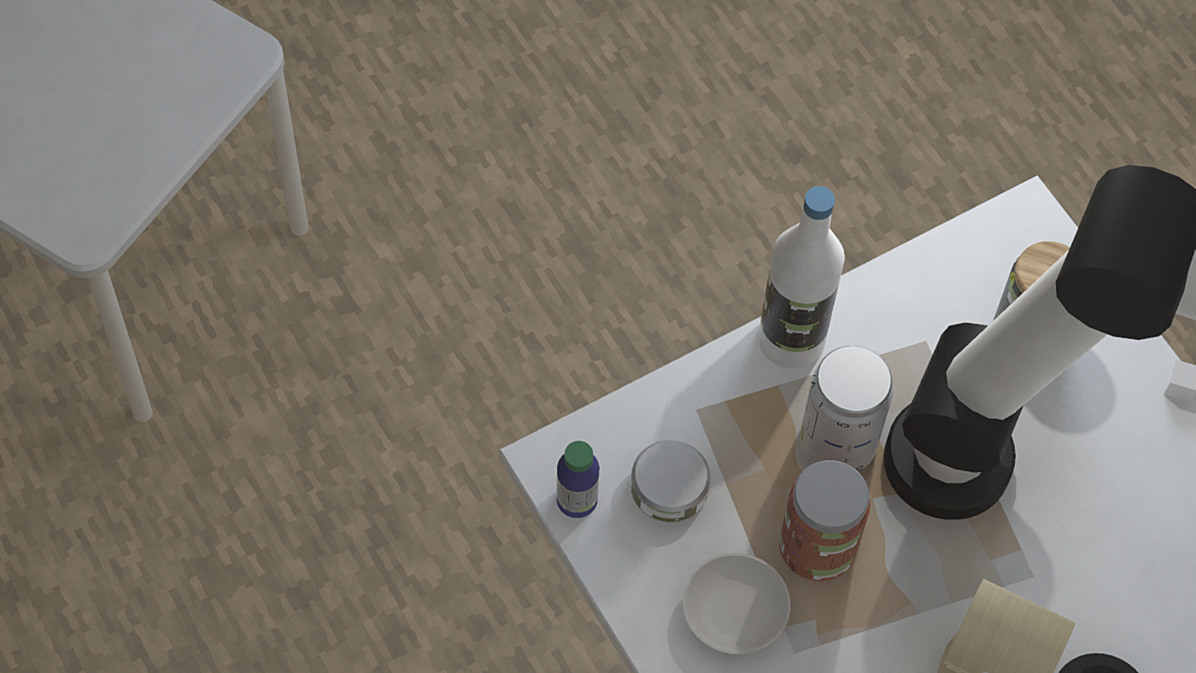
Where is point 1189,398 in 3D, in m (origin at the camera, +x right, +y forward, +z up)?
(0.655, 2.653, -0.069)

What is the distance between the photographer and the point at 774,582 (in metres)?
2.529

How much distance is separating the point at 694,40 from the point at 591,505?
4.705ft

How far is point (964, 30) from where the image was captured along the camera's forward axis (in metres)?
3.850

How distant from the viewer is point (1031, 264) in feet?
8.452

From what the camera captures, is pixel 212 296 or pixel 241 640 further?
pixel 212 296

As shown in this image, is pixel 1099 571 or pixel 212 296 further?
pixel 212 296

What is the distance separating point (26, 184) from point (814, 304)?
115.8 centimetres

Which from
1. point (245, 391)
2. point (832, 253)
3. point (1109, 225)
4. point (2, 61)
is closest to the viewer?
point (1109, 225)

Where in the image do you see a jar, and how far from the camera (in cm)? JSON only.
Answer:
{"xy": [847, 407], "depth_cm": 247.6}

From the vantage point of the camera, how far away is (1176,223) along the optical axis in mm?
2100

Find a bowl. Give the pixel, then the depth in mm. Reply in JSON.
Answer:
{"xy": [736, 603], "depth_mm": 2531}

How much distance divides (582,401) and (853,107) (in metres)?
0.674

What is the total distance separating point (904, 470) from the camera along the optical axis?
2575 mm

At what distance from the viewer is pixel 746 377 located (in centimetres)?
266.3

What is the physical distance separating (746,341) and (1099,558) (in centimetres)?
45.4

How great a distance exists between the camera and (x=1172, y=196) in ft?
6.909

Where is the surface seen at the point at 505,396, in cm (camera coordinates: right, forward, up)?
(-13.6, 352.2, -8.9)

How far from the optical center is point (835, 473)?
2457 millimetres
